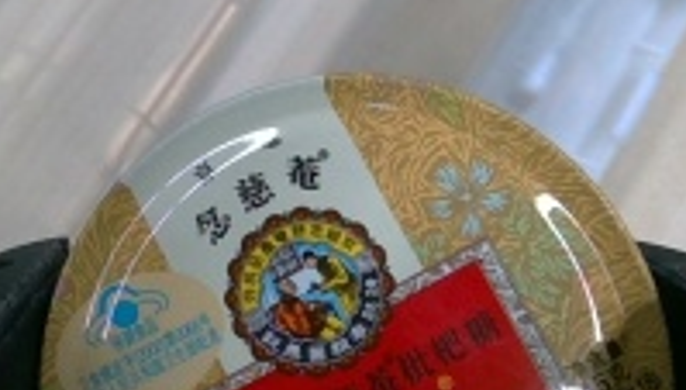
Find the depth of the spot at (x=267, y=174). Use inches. 3
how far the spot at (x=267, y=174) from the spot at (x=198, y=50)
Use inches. 7
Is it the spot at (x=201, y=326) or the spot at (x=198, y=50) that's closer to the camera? spot at (x=201, y=326)
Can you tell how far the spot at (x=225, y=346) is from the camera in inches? 3
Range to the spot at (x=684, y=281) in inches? 3
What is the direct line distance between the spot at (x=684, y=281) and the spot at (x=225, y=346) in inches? 2
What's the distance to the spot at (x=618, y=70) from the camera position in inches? 8
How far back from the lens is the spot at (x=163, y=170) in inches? 3
